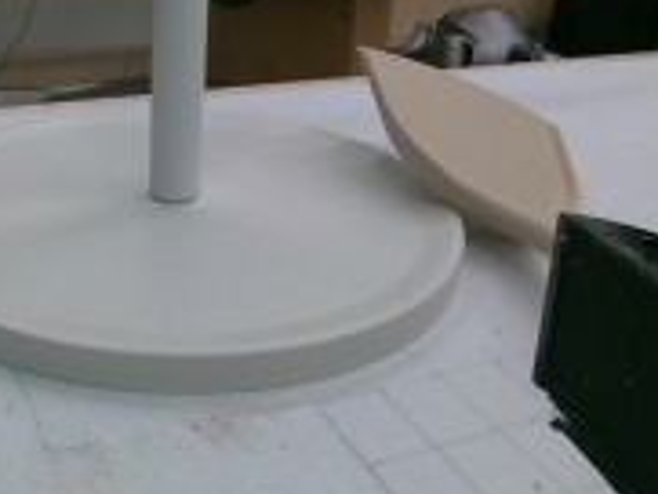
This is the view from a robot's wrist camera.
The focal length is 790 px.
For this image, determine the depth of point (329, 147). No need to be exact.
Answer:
36 cm.
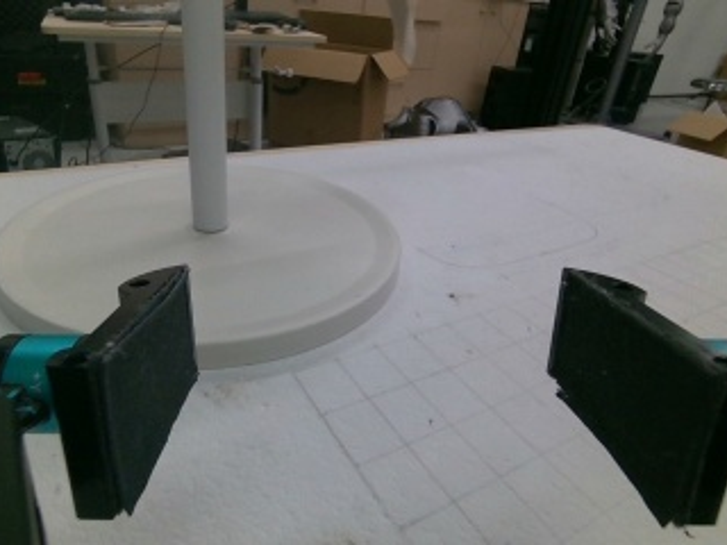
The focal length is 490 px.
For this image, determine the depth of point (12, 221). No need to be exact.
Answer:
26 cm.
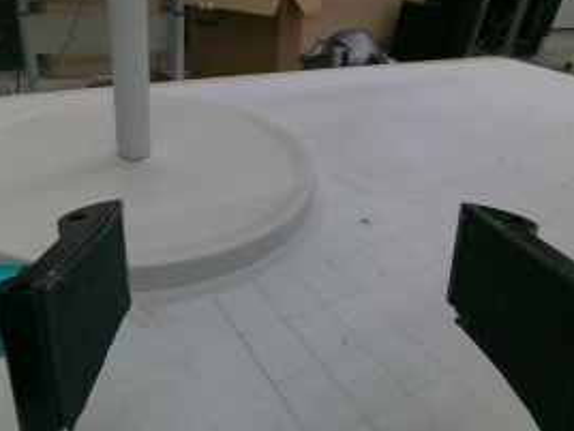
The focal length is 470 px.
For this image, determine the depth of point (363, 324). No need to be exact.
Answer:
19 cm.
